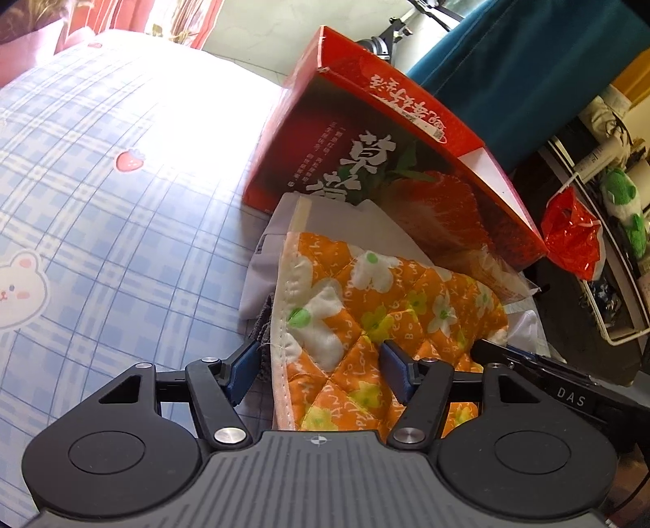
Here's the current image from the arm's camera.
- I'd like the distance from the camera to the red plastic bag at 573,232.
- roughly 396 mm
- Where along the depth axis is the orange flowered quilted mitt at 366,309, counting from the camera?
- roughly 162 mm
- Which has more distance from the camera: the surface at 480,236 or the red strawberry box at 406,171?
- the surface at 480,236
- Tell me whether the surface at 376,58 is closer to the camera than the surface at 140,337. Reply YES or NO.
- NO
